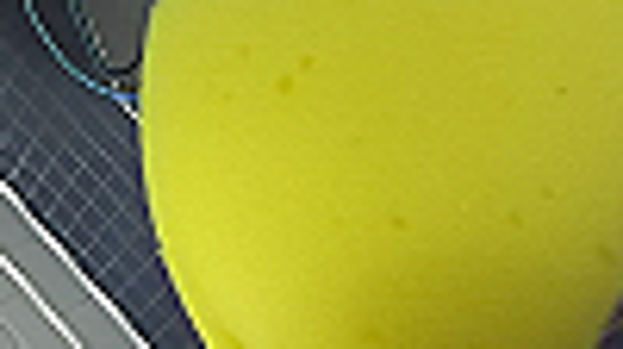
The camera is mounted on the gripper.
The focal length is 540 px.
How much distance separates the camera from the spot at (46, 59)? -> about 0.862m
Can you estimate how far the spot at (52, 233) is from the spot at (9, 158)? -> about 0.167m
Not the pixel distance, the real one: how far is the spot at (46, 59) from the spot at (15, 327)? -> about 0.459m
What is the distance between the camera and the spot at (9, 158)? -> about 0.974m
At what distance from the camera does the spot at (102, 165) appear? -> about 0.897m
I want to know how far the spot at (34, 239) is from the camera. -> about 0.976m
how far is it the spot at (34, 239) to the spot at (102, 165) -> about 0.232m
How far from the camera would you say the spot at (15, 327) is? -> about 0.873m
